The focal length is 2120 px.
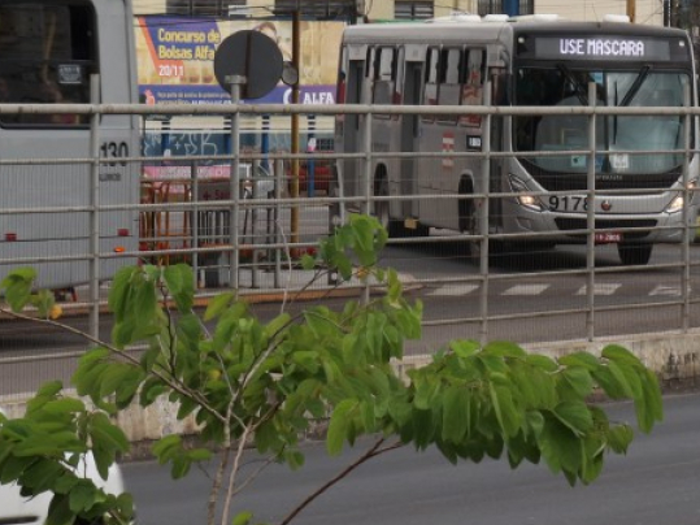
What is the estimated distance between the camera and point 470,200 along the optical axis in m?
17.4

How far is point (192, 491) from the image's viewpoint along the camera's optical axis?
520 inches

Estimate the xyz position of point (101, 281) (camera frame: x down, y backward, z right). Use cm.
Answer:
(13, -1497, -175)

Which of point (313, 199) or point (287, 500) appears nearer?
point (287, 500)

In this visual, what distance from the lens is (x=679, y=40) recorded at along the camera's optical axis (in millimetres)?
28487

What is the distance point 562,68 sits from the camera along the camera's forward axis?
27937mm

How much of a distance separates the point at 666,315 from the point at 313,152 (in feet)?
14.6

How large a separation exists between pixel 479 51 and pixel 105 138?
35.0 ft

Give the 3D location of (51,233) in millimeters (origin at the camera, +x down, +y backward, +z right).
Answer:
(-206, -14949, -2111)

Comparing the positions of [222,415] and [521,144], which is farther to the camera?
[521,144]

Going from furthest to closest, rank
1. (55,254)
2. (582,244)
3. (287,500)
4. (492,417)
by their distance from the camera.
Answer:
(582,244)
(55,254)
(287,500)
(492,417)

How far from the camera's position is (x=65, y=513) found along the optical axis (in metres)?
5.39

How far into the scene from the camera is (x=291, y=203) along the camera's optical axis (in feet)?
53.2

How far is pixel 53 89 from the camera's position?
64.8 ft

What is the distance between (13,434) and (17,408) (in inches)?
329

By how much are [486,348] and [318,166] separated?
11.5 m

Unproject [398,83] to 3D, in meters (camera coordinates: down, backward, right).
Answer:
(-2.76, -32.67, 0.74)

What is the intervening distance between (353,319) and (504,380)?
0.83 m

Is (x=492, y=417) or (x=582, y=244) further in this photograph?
(x=582, y=244)

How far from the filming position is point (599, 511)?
12.4 meters

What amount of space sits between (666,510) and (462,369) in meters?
7.65

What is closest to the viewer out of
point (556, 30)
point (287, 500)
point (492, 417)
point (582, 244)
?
point (492, 417)

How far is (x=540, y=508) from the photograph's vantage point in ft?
41.4
